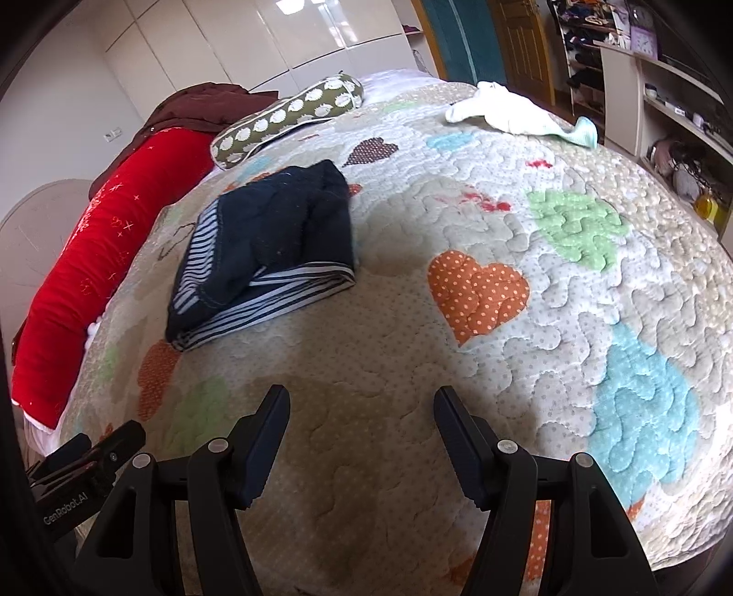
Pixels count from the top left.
Of the spot at pixel (132, 274) and the white cloth at (509, 115), which is a longer way from the camera? the spot at pixel (132, 274)
